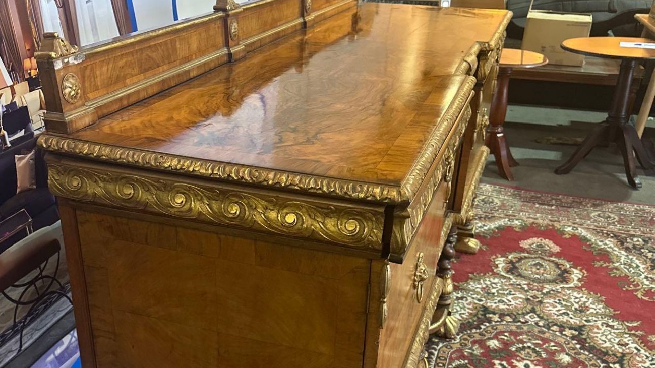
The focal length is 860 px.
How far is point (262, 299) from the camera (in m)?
1.445
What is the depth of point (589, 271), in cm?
324.1
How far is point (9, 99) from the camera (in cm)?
186.5
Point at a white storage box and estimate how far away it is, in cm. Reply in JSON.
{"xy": [555, 35], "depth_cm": 493.8}
